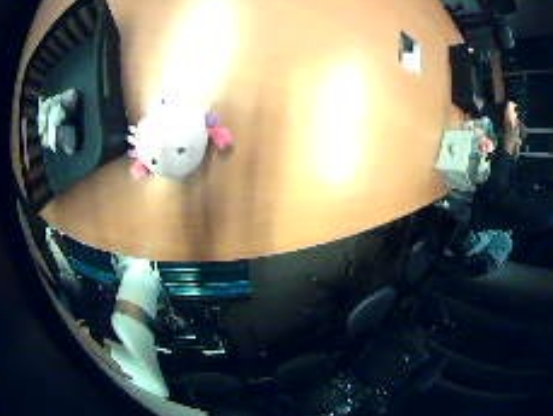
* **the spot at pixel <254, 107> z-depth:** 13.2 inches.
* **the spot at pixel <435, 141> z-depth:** 23.2 inches.
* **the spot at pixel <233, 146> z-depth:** 14.0 inches.
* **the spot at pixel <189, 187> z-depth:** 14.2 inches.
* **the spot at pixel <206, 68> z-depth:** 11.1 inches.
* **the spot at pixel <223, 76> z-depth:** 11.6 inches.
